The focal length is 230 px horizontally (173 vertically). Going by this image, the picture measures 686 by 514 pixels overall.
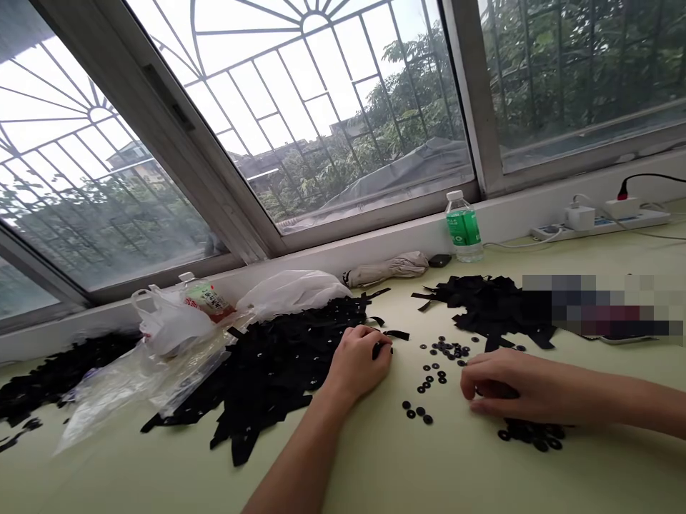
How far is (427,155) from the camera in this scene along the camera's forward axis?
77.6cm

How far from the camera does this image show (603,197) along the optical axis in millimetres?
500

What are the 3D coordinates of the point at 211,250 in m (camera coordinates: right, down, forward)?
(-0.474, -0.032, 0.839)

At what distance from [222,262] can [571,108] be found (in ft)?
5.769

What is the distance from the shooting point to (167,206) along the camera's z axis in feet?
23.645

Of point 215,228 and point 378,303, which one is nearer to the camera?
point 378,303

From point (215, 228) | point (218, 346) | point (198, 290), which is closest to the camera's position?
point (218, 346)

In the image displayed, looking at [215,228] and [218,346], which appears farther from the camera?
[215,228]

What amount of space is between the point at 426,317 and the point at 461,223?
0.961 ft

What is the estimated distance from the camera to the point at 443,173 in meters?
0.762

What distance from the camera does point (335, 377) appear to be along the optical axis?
0.292m

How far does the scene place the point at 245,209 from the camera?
69.0cm

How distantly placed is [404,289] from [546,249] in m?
0.354

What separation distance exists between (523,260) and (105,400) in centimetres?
94.6

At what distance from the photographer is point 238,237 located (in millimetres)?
699

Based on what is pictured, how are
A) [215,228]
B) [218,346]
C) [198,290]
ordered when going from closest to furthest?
1. [218,346]
2. [198,290]
3. [215,228]

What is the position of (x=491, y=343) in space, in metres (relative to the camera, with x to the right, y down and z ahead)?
(0.212, 0.163, 0.324)

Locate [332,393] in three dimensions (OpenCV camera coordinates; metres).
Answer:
(-0.012, 0.214, 0.274)

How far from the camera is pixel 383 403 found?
285 millimetres

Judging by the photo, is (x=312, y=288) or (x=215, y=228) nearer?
(x=312, y=288)

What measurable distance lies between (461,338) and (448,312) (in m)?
0.073

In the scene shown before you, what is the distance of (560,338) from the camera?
299 mm

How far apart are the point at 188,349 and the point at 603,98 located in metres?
1.943
